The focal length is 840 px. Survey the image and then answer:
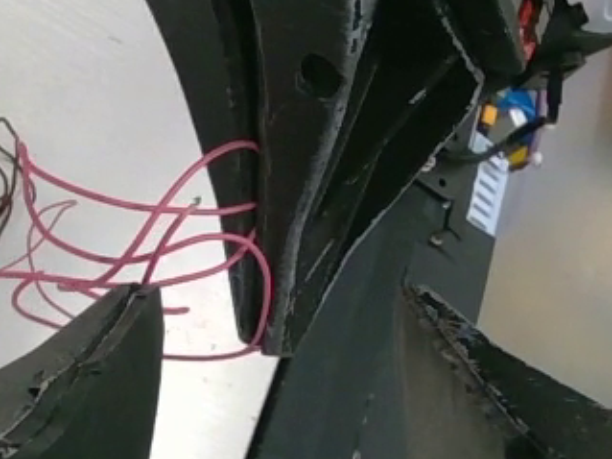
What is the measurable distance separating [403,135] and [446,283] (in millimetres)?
397

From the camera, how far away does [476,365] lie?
10.2cm

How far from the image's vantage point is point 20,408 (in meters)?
0.09

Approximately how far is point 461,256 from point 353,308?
4.17 inches

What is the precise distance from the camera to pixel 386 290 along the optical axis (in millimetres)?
546

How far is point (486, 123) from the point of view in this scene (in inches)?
24.46

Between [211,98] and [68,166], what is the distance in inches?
11.88

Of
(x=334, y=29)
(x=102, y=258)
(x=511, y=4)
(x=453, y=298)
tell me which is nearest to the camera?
(x=334, y=29)

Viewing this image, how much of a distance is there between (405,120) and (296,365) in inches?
13.16

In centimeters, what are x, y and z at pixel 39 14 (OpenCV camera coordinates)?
(-14.7, -11.8, 44.9)

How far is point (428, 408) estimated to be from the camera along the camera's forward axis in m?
0.12

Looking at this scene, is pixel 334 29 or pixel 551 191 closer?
pixel 334 29

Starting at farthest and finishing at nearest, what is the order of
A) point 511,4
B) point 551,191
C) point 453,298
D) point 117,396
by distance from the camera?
point 551,191 > point 453,298 > point 511,4 > point 117,396

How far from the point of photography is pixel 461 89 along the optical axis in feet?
0.62

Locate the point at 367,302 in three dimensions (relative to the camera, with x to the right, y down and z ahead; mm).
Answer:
(39, 46, 534)

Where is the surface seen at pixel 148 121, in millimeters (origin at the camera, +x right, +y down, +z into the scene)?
(-90, -62, 474)

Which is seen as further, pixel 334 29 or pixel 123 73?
pixel 123 73

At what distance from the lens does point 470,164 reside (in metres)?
0.61

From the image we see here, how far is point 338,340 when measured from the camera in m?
0.52

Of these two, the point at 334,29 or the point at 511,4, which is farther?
the point at 511,4

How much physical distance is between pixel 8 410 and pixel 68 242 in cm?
35.9

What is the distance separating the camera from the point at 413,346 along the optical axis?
5.17 inches
